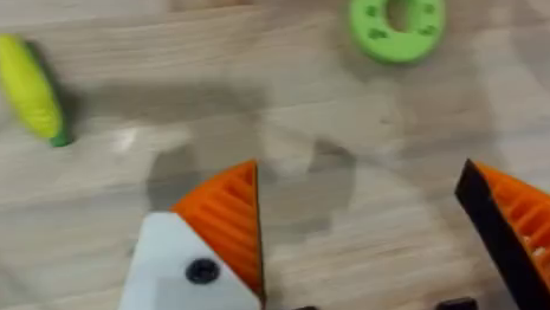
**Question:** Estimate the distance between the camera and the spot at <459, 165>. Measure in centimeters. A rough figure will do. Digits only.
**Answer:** 46

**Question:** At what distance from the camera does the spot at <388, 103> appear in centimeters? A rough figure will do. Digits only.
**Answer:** 43

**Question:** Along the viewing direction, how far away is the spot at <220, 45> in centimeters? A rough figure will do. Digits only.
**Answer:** 39

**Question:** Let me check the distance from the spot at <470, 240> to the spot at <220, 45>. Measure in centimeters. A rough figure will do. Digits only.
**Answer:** 33

